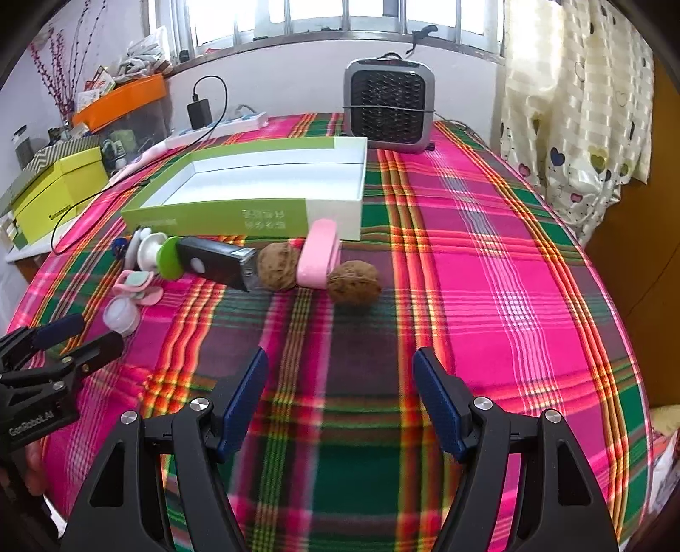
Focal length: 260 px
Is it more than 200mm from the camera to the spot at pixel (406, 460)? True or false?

false

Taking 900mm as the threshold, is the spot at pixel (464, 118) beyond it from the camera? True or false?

false

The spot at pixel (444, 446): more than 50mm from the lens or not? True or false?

true

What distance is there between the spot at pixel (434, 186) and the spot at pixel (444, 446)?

approx. 251mm

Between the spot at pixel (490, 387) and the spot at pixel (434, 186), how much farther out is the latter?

approx. 139mm

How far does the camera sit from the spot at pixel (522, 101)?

approx. 403mm

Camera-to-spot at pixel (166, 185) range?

approx. 256mm

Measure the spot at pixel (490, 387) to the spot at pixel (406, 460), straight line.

approx. 59mm

